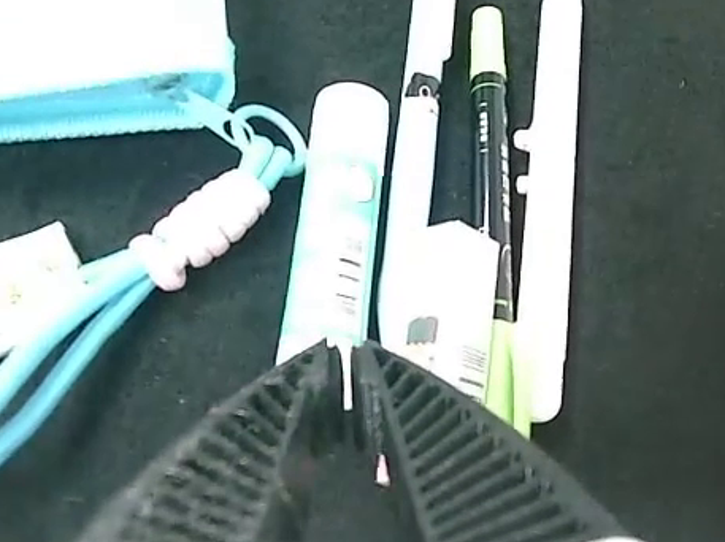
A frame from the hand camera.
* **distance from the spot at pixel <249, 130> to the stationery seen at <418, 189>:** 2 inches
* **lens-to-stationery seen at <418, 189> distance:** 7 inches
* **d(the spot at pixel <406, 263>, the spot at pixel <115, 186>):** 3 inches
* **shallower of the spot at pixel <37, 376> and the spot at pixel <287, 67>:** The spot at pixel <37, 376>
